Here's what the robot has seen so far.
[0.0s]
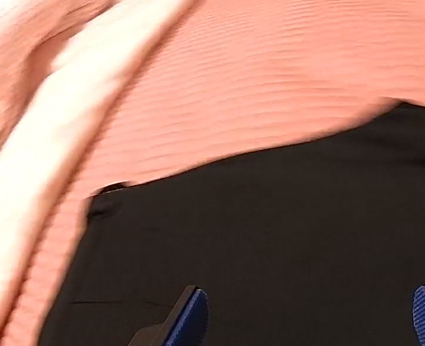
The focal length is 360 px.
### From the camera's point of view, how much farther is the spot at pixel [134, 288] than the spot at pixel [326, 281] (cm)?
6.4 cm

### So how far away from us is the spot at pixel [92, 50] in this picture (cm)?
69.3 cm

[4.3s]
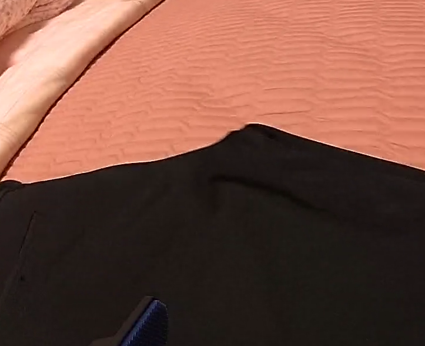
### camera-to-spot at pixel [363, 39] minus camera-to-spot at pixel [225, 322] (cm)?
19.1 cm

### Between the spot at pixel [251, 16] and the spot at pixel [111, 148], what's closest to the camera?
the spot at pixel [111, 148]

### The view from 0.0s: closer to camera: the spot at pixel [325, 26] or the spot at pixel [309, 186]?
the spot at pixel [309, 186]

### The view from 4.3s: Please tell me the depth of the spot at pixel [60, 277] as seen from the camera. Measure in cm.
26.6 cm

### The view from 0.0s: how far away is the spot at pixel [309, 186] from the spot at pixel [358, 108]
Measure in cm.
10.4 cm

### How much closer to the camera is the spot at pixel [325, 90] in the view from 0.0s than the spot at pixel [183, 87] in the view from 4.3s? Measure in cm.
11.1 cm

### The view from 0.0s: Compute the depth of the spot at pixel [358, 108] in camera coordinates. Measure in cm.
29.9 cm

